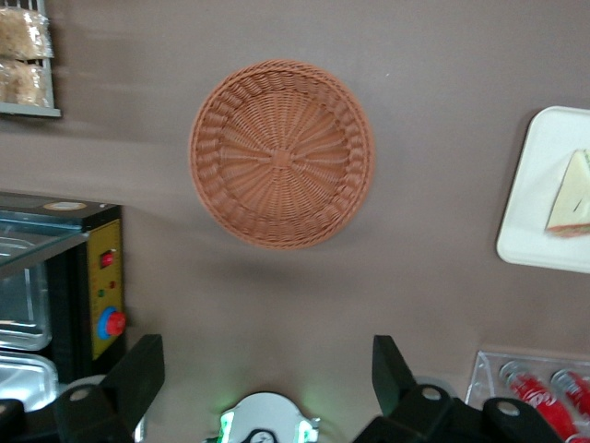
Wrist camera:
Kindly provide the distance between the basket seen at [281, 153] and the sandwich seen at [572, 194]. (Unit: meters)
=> Roughly 0.494 m.
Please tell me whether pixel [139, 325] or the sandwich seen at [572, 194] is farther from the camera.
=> Pixel [139, 325].
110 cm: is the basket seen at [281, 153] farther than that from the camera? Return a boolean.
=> False
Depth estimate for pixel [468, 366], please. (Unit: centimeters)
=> Roughly 69.1 cm.
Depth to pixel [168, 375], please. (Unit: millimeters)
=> Roughly 733 mm.
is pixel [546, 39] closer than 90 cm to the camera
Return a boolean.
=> True
